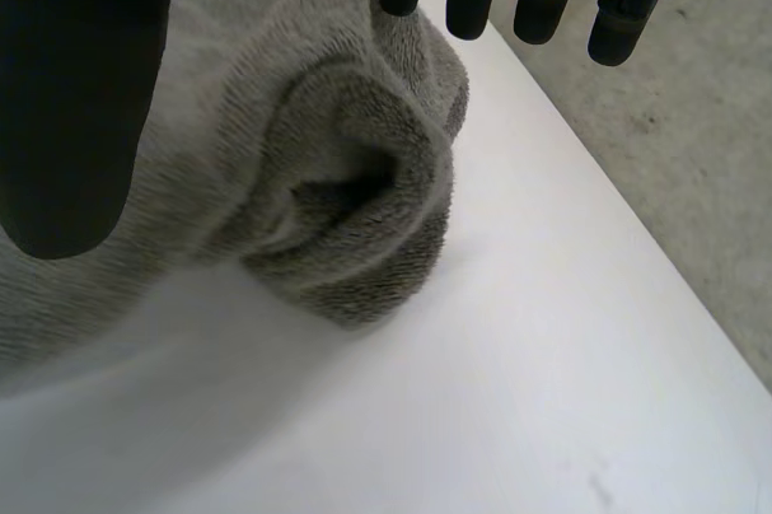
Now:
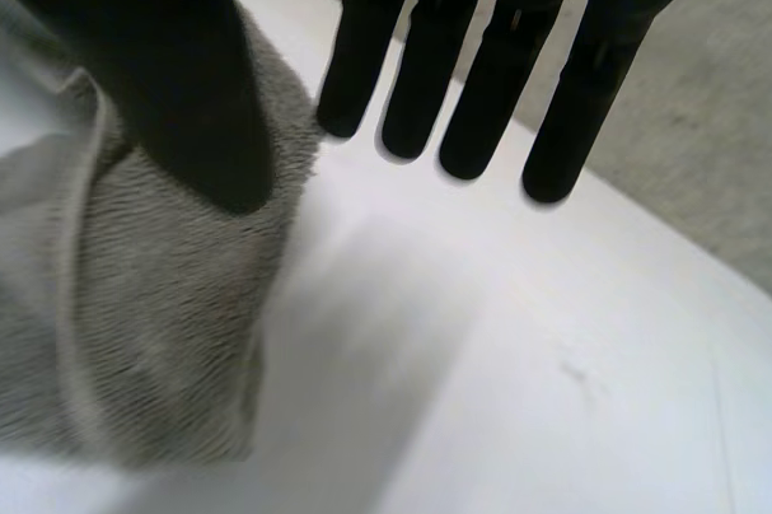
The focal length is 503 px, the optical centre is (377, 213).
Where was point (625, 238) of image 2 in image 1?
[694, 357]
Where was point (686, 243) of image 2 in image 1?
[756, 384]
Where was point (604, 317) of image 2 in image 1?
[650, 439]
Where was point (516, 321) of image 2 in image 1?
[559, 410]
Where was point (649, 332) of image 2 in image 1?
[693, 474]
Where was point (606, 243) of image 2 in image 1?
[673, 356]
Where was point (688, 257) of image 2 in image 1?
[755, 401]
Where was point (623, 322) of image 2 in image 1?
[669, 452]
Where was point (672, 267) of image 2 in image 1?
[735, 407]
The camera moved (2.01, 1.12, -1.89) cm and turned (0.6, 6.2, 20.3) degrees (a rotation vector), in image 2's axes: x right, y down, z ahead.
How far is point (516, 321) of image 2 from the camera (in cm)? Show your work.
Match in image 1: (559, 410)
Lens distortion: small
With the camera's turn undone = (559, 410) rotated by (-0.6, -6.2, -20.3) degrees = (556, 345)
Parallax in x = 556 − 516 = 40 px
Pixels from centre = 556 − 377 = 179 px
Depth = (focal length × move right − pixels from centre × move ahead) ÷ parallax = (503 × 2.01 − 179 × (-1.89)) ÷ 40 = (1011.03 − (-338.31)) ÷ 40 = 1349.34 ÷ 40 = 33.7 cm
